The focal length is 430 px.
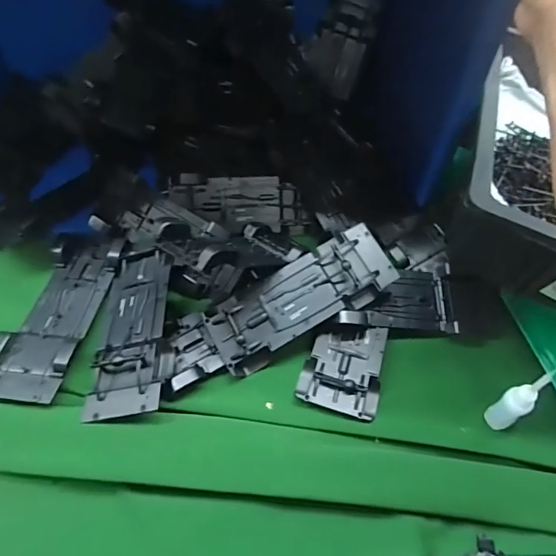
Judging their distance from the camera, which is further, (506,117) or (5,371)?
(506,117)

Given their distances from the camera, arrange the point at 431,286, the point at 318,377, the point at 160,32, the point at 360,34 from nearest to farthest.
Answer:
1. the point at 318,377
2. the point at 431,286
3. the point at 160,32
4. the point at 360,34

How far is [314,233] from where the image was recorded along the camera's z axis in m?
0.545

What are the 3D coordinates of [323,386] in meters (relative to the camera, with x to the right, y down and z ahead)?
(0.044, 0.103, 0.421)

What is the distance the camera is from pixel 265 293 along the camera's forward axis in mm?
449

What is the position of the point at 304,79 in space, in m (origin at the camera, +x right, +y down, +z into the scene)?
(0.036, -0.266, 0.559)

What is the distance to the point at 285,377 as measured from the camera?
44.3 cm

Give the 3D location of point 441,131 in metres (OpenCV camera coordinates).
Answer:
(0.226, -0.203, 0.573)

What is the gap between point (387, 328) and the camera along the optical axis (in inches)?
17.99

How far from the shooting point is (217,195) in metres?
0.510

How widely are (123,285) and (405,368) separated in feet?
1.125

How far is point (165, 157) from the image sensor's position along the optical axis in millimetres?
583

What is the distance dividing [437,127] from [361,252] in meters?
0.257

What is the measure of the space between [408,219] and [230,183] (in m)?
0.228

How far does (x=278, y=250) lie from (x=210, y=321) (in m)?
0.104

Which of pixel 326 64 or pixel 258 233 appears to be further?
pixel 326 64

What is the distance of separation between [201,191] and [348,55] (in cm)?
31.0

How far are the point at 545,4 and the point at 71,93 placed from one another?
526mm

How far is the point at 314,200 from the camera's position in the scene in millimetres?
515

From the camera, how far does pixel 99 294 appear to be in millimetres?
478

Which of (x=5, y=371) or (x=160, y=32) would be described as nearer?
(x=5, y=371)

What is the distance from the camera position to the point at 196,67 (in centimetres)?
53.8

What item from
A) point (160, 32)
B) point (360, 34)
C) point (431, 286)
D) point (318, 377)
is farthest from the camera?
point (360, 34)
